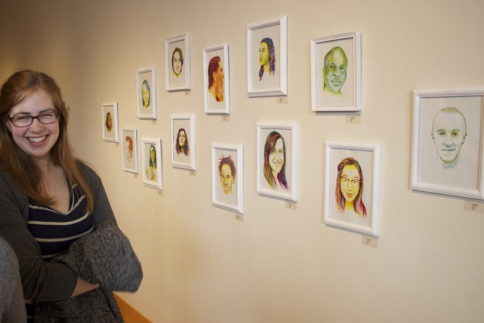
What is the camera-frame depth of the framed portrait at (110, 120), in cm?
485.5
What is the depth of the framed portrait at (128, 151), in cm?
449.6
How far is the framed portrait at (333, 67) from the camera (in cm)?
230.5
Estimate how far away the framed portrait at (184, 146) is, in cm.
360.0
